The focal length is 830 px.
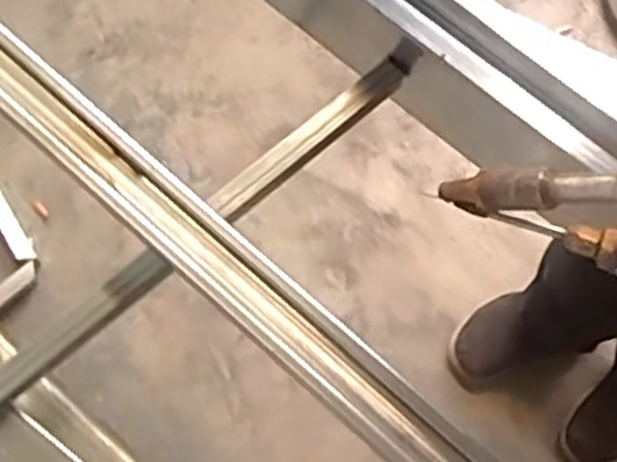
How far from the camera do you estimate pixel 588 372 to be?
126.5 centimetres

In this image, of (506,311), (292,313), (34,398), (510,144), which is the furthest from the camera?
(506,311)

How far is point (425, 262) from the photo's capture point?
4.425 feet

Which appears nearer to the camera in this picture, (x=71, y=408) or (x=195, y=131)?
(x=71, y=408)

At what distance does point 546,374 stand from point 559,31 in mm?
619

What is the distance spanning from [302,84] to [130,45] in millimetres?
314

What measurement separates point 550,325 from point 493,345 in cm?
9.5

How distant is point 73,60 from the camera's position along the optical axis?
4.822ft

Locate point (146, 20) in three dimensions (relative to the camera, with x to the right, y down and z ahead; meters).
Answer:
(-0.286, -0.374, 1.486)

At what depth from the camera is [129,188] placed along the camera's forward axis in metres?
0.507

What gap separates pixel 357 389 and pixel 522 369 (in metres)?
0.863

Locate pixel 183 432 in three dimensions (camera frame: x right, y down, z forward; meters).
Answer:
(-0.191, 0.307, 1.272)

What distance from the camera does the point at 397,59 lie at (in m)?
0.609

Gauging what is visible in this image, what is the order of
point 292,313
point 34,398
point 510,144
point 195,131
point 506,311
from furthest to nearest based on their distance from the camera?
point 195,131 → point 506,311 → point 510,144 → point 34,398 → point 292,313

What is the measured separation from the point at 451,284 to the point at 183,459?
49.6 cm

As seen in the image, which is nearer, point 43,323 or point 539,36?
point 43,323

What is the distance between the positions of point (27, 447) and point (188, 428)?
0.737 meters

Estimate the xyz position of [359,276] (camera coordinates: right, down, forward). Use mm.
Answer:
(84, 75, 1354)

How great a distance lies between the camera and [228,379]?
1314mm

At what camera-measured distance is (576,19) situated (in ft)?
4.847

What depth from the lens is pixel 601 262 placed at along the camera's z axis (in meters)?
0.341

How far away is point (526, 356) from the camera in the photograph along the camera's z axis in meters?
1.270

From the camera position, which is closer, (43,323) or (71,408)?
(71,408)
